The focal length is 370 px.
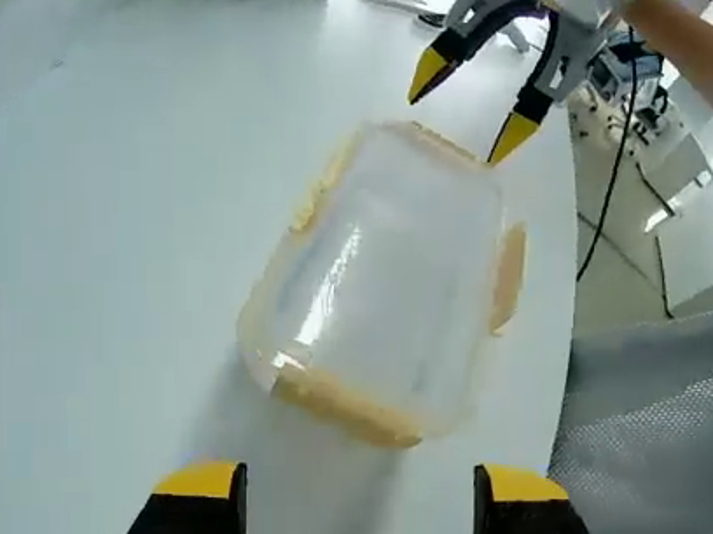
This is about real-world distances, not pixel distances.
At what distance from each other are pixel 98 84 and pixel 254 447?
361 mm

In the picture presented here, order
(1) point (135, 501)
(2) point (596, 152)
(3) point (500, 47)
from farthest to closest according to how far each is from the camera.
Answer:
(2) point (596, 152), (3) point (500, 47), (1) point (135, 501)

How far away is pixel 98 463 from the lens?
140 millimetres

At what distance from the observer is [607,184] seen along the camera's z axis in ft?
6.947

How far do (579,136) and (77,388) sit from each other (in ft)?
10.021

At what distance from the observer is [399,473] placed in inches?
7.44

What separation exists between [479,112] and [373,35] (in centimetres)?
19.0

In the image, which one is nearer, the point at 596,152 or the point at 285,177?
the point at 285,177

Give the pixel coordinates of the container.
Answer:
[388,283]

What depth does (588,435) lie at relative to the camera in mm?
246

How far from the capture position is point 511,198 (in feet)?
1.145

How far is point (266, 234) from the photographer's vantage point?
0.791 feet

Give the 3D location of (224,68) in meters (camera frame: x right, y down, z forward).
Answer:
(-0.135, -0.205, 0.323)

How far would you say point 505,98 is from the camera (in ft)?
1.568

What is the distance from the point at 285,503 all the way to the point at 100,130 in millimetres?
314

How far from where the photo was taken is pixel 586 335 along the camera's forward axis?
280 mm

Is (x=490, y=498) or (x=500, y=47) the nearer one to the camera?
(x=490, y=498)

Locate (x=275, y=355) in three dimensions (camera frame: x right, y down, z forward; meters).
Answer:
(-0.030, 0.032, 0.132)
